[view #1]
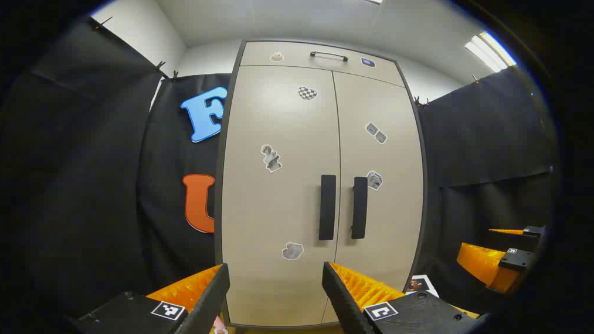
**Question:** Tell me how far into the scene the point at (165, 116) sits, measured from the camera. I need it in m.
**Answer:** Approximately 0.801 m.

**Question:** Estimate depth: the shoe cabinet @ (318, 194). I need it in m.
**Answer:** 0.383 m.

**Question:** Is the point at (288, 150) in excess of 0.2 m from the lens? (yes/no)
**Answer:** Yes.

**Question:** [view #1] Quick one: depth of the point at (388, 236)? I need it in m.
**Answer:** The point at (388, 236) sits about 0.386 m away.

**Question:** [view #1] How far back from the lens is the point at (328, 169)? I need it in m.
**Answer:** I'd say 0.395 m.

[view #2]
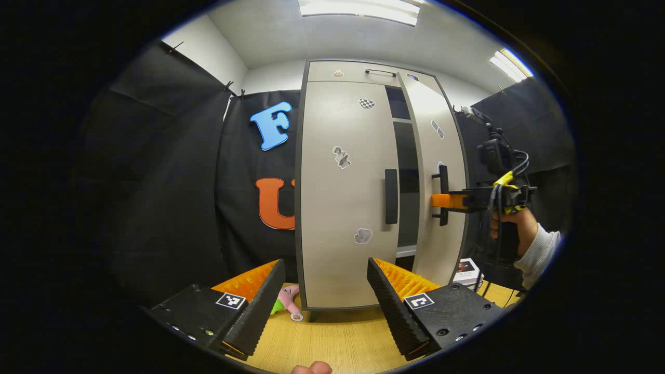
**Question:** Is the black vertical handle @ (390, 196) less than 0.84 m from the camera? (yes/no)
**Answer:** Yes.

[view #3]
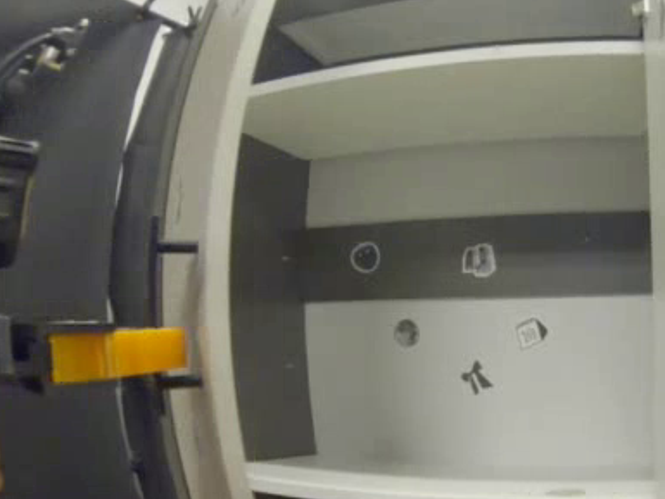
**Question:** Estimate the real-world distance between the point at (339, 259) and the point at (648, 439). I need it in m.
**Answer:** My estimate is 0.187 m.

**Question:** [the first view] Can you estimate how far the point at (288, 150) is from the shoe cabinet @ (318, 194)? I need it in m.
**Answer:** They're about 0.121 m apart.

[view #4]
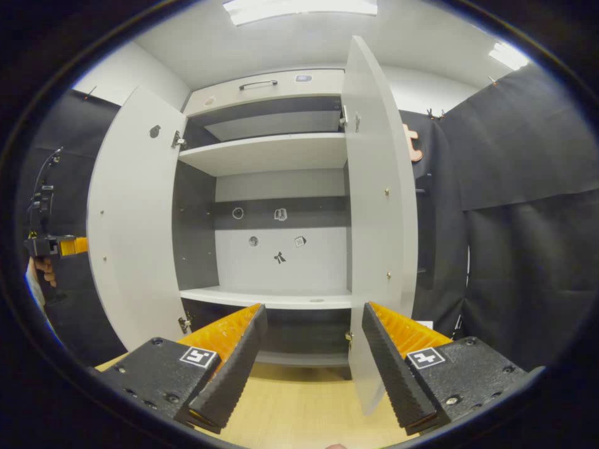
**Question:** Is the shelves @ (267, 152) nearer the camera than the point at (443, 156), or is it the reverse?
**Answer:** The shelves @ (267, 152) are closer.

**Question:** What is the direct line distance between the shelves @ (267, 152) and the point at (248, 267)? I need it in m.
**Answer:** My estimate is 0.170 m.

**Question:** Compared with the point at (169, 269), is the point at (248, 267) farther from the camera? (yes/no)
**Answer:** Yes.

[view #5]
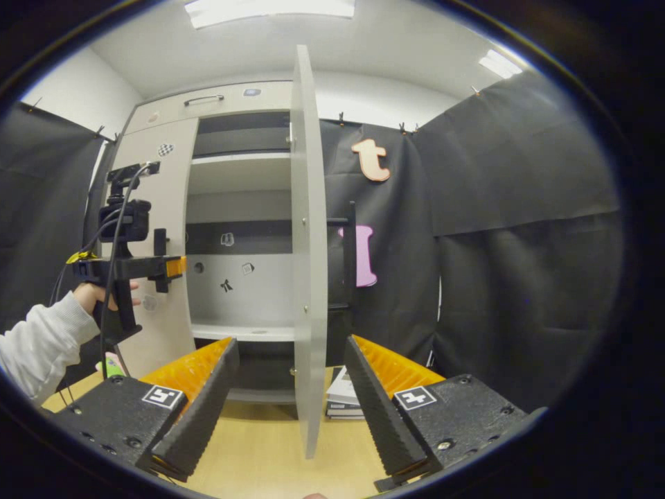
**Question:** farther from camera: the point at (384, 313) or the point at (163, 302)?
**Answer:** The point at (384, 313).

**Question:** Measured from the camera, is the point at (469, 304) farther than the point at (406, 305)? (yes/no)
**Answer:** No.

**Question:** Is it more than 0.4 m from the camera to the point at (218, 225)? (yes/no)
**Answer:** No.

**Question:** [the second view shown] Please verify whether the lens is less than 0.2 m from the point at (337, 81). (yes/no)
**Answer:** No.

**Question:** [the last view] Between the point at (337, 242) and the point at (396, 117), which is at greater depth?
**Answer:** The more distant is the point at (396, 117).

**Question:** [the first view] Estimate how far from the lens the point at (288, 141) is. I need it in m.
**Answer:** Somewhere near 0.395 m.

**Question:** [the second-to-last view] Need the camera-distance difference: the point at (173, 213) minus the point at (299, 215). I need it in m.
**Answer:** Just about -0.083 m.

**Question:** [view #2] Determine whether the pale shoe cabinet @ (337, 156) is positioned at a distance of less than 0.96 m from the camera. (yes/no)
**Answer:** Yes.

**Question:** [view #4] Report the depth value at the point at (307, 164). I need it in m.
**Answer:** Somewhere near 0.235 m.

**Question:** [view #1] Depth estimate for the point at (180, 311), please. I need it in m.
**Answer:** Approximately 0.048 m.

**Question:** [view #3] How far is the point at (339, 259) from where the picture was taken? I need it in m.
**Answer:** 0.295 m or so.

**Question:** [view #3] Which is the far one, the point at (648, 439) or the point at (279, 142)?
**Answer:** My answer is the point at (279, 142).

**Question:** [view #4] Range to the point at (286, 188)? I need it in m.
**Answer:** The camera is 0.261 m from the point at (286, 188).

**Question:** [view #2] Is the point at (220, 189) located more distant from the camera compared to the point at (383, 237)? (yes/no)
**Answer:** Yes.

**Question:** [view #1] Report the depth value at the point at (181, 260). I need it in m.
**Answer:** Roughly 0.674 m.

